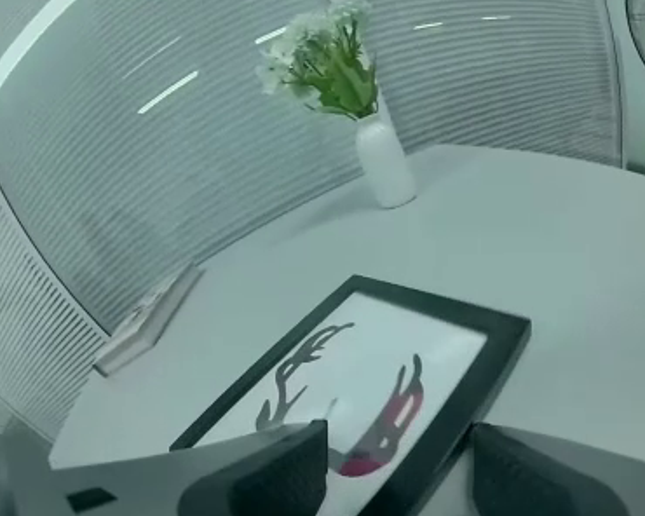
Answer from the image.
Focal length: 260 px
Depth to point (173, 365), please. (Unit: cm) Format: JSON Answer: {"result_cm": 30.7}
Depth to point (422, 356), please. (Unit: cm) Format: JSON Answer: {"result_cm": 12.7}
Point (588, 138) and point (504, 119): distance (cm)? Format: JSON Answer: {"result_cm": 46.2}
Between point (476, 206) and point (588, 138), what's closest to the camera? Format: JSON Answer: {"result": "point (476, 206)"}
